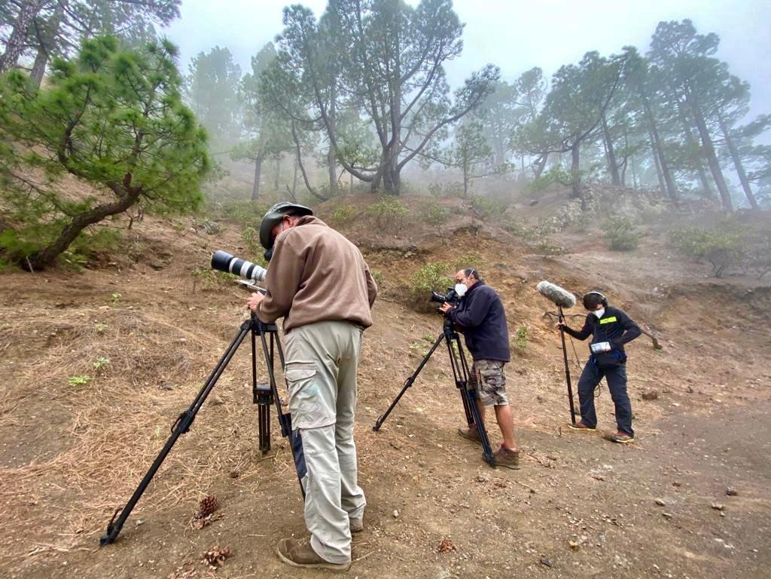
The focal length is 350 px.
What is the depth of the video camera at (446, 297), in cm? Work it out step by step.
Opposite edges: (430, 296), (459, 299)
Actual size ~ 30.7 cm
Size in the image = sqrt((459 - 430)**2 + (299 - 296)**2) = 29 px
Depth = focal length * actual size / size in the image = 350 * 30.7 / 29 = 370.5 cm
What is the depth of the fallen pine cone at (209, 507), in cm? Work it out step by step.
Opposite edges: (207, 495), (207, 517)
Actual size ~ 14.0 cm
Size in the image = 517 - 495 = 22 px
Depth = focal length * actual size / size in the image = 350 * 14.0 / 22 = 222.7 cm
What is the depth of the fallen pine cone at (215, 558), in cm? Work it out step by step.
Opposite edges: (205, 564), (228, 548)
Actual size ~ 14.8 cm
Size in the image = sqrt((228 - 205)**2 + (564 - 548)**2) = 28 px
Depth = focal length * actual size / size in the image = 350 * 14.8 / 28 = 185.0 cm
